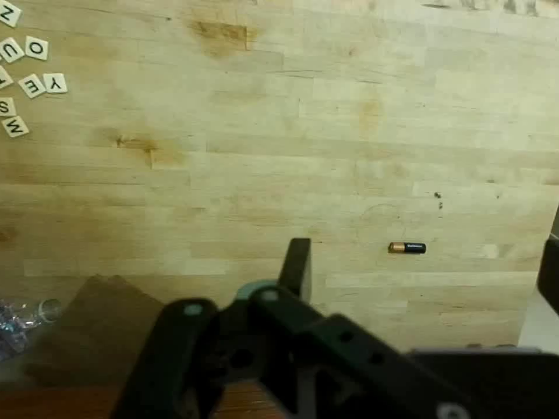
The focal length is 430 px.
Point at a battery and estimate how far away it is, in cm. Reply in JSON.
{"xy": [406, 248], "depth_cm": 60.0}
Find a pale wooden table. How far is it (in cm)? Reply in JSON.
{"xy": [318, 146], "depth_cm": 52.1}
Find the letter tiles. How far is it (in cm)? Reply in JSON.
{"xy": [10, 50], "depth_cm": 42.4}
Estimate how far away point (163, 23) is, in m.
0.44
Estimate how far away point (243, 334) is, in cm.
11.2
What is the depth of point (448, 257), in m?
0.62
